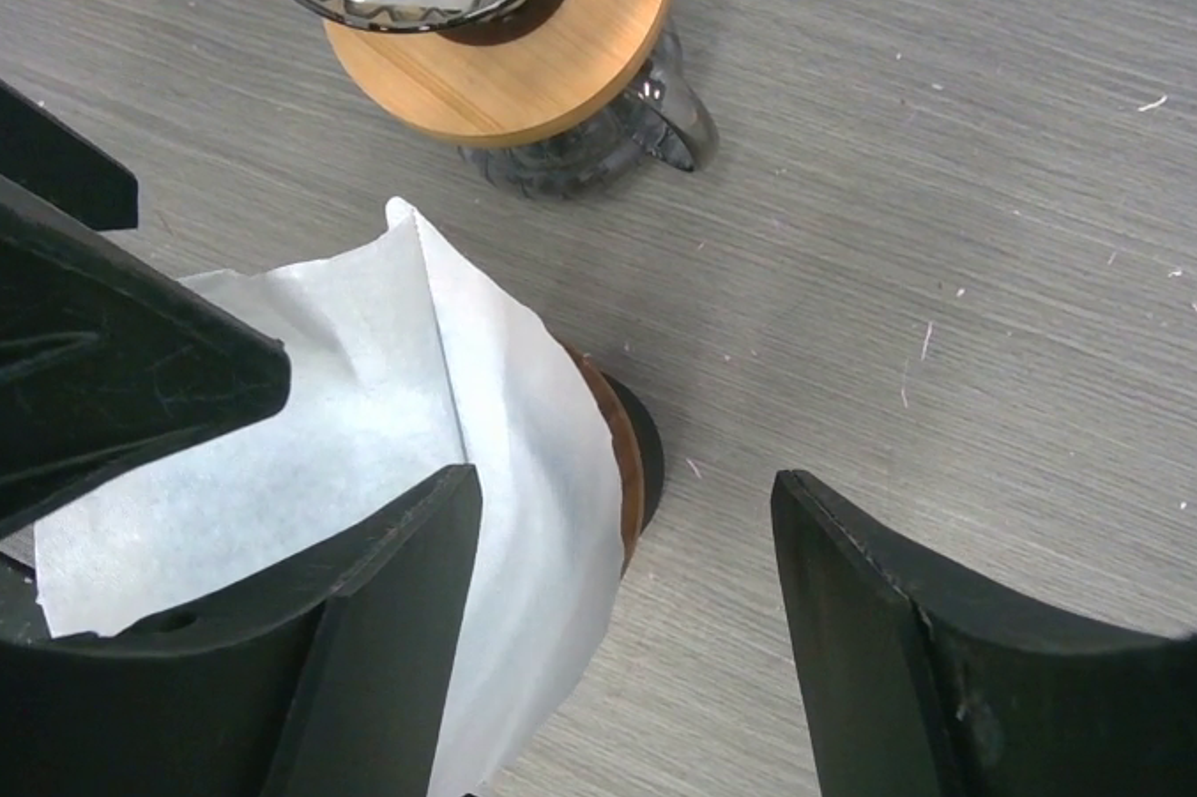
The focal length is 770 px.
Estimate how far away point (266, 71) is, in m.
0.37
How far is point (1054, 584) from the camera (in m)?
0.32
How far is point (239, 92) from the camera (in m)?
0.38
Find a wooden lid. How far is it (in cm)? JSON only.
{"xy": [503, 92], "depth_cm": 24.5}
